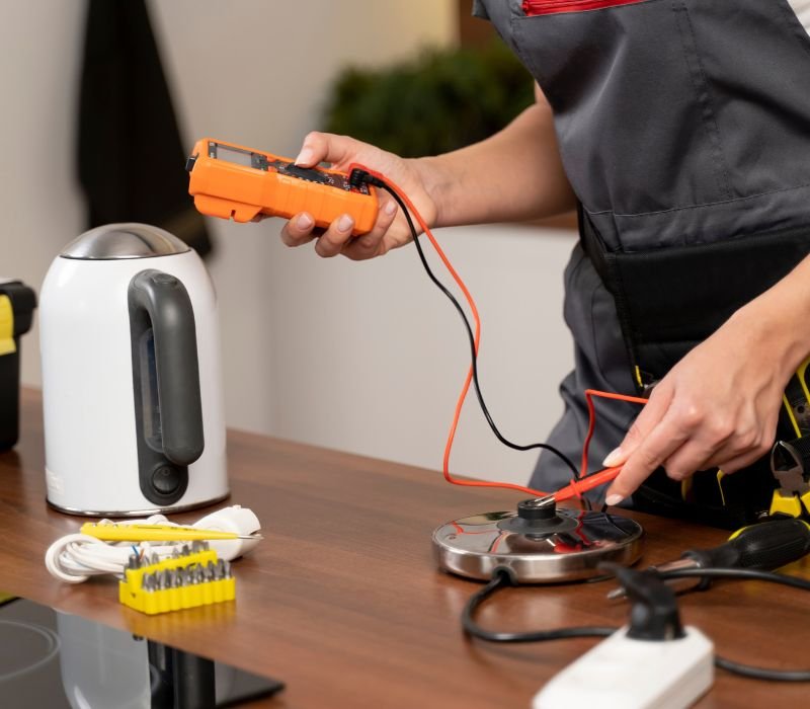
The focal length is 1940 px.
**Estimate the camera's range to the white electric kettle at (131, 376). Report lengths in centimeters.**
149.7 cm.

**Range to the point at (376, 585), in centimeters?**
134.8 cm.

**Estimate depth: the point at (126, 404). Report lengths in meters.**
1.497 m.

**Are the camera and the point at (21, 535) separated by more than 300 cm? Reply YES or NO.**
NO.

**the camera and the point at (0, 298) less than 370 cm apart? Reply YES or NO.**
YES.

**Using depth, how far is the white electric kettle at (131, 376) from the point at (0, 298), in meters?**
0.303 m.

